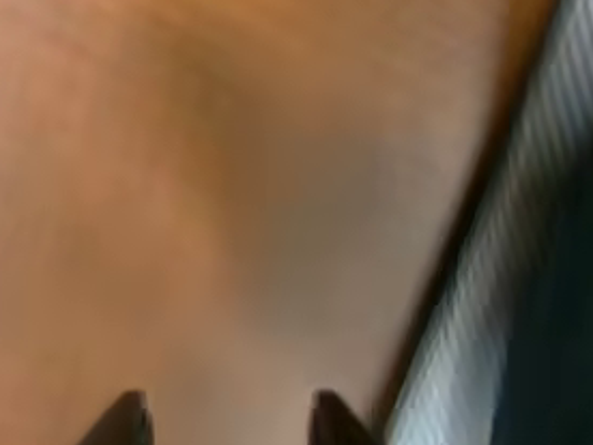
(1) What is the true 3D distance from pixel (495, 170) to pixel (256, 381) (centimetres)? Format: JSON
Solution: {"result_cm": 5.5}
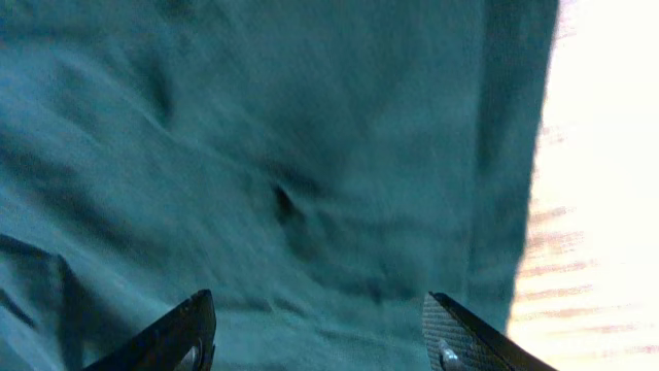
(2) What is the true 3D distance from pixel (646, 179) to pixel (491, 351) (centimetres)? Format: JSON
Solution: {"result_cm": 9.7}
